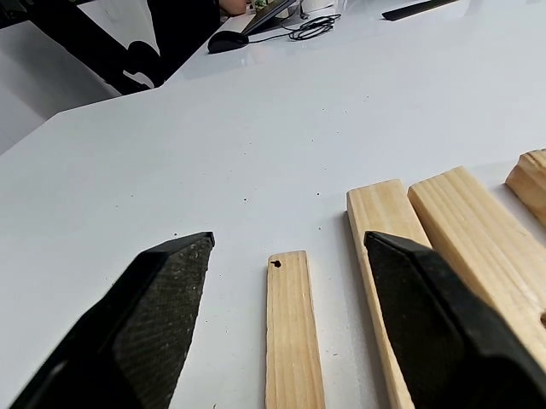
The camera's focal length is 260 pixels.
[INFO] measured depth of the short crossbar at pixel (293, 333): 13 centimeters
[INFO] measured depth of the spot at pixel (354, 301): 15 centimeters
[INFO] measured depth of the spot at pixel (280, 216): 21 centimeters
